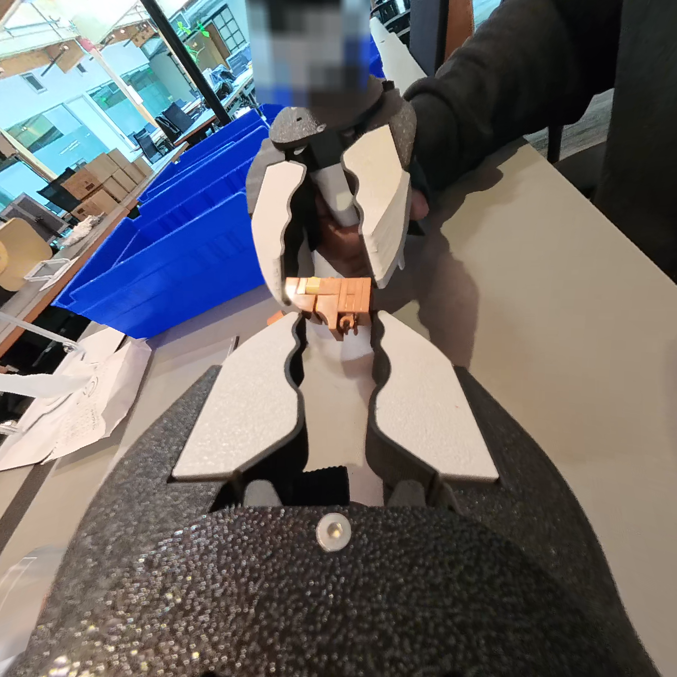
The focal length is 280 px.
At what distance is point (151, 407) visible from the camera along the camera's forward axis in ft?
0.992

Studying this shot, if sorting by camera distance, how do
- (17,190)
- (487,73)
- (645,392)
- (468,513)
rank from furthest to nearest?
(17,190), (487,73), (645,392), (468,513)

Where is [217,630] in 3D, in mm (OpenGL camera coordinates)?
(-16, -40, -39)

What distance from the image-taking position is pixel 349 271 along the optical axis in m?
0.227

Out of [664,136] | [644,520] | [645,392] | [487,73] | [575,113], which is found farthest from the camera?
[575,113]

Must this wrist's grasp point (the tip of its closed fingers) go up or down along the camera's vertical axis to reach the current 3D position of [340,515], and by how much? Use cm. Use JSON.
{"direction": "down", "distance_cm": 4.3}

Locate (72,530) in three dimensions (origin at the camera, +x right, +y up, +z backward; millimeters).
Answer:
(-234, -169, -250)

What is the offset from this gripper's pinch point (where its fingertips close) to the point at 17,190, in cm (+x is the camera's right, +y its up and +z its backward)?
(-513.8, 235.7, -440.3)

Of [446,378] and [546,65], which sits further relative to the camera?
[546,65]

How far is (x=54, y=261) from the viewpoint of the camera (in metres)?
1.558

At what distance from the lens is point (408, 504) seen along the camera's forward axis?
56 mm

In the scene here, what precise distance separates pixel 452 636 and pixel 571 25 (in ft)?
1.315

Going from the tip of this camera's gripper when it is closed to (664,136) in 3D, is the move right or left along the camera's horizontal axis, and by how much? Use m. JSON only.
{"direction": "right", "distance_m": 0.188}

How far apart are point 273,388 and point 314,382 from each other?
0.472ft

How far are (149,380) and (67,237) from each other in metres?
2.452

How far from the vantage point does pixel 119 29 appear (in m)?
4.846

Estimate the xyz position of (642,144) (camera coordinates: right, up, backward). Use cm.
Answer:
(19.1, 12.2, -17.8)

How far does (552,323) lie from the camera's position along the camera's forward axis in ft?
0.562

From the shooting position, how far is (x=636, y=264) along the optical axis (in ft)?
0.554

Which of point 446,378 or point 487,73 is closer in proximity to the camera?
point 446,378

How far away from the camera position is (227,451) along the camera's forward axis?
0.217ft

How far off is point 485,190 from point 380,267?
0.220 meters

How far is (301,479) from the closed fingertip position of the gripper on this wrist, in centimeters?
10.9

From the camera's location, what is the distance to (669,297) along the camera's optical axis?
0.499ft

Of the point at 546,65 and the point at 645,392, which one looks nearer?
the point at 645,392

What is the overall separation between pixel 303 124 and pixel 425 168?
0.134 m

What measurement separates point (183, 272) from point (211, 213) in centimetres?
8.7
